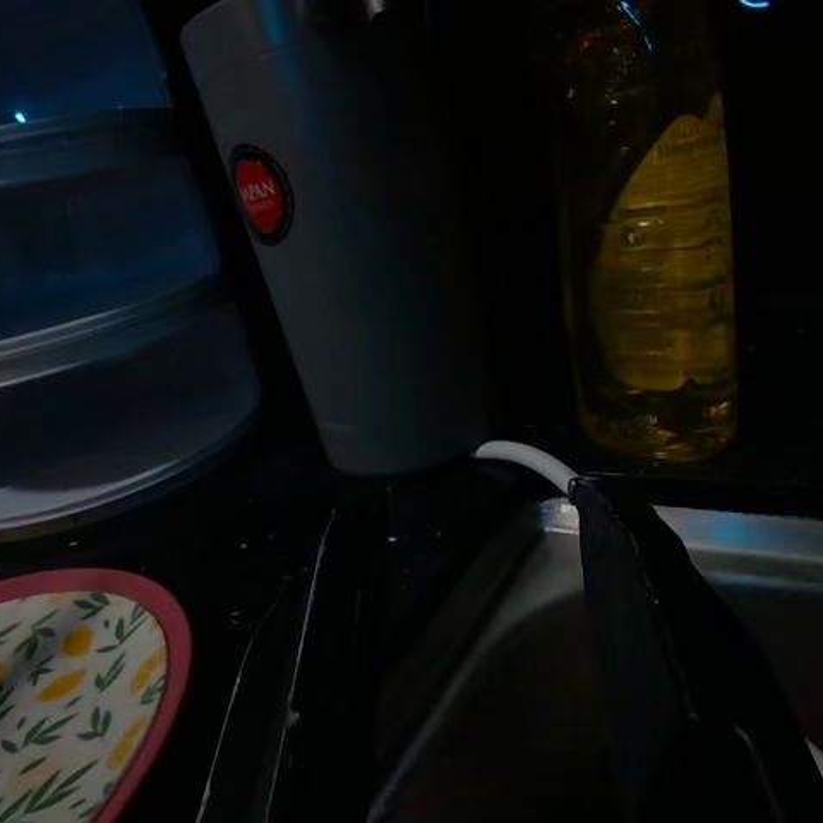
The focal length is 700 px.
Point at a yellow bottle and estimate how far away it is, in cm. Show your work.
Pixel: (630, 69)
Edge pixels: (563, 237), (730, 217)
Span in pixels = sqrt((730 - 563)**2 + (237 - 217)**2) = 168 px
Real span ~ 7.6 cm
Distance from the camera = focal length * real span / span in pixels = 700 * 7.6 / 168 = 31.7 cm
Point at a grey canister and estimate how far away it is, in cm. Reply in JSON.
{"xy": [330, 132], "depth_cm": 31.5}
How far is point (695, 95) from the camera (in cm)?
29.0
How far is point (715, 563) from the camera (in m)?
0.31
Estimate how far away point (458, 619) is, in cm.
29.5
